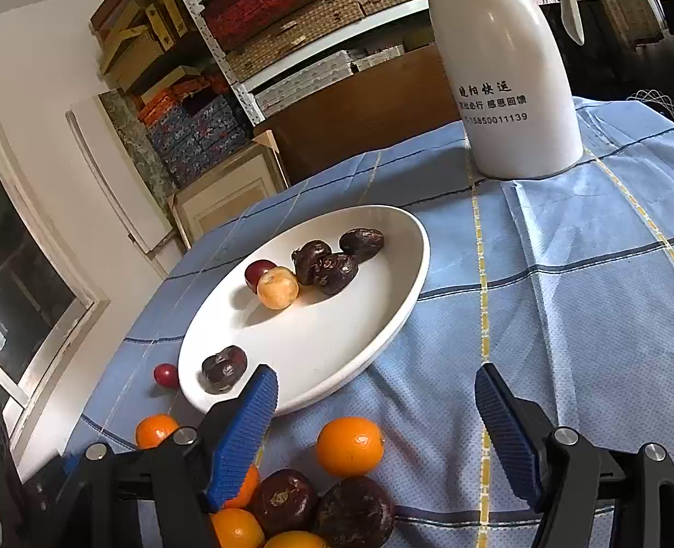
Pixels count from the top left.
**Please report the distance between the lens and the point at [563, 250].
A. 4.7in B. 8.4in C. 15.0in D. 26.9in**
B. 8.4in

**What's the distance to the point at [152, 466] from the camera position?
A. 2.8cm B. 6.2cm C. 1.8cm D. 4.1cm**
B. 6.2cm

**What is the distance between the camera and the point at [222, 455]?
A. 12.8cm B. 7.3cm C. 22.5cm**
B. 7.3cm

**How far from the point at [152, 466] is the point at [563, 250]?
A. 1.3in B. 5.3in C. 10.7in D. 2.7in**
C. 10.7in

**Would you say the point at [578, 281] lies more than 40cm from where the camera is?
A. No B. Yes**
A. No

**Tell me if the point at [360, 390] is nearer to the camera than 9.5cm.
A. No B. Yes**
A. No

